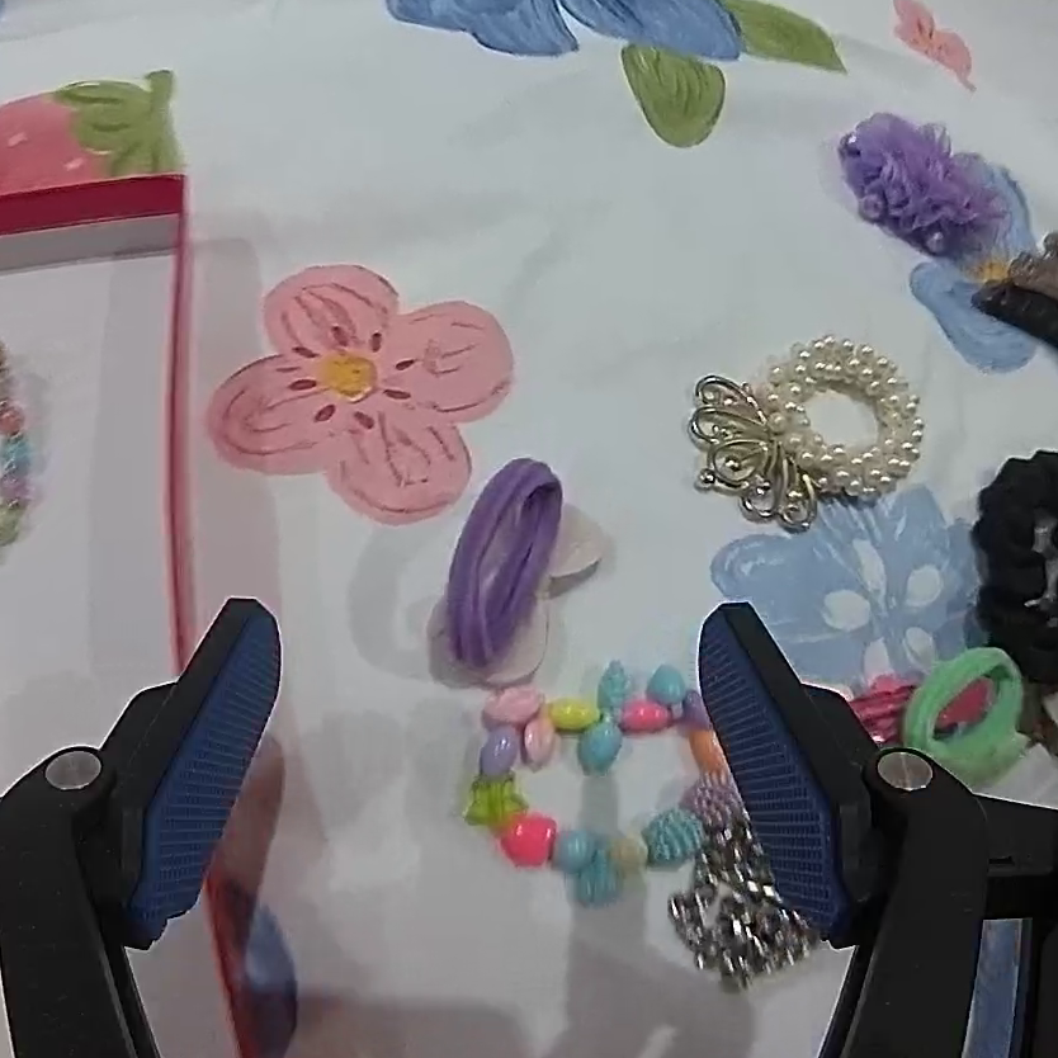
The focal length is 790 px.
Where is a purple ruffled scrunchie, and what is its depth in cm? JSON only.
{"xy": [500, 562], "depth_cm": 17.4}
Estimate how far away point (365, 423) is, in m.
0.203
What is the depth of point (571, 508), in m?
0.200
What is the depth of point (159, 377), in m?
0.199
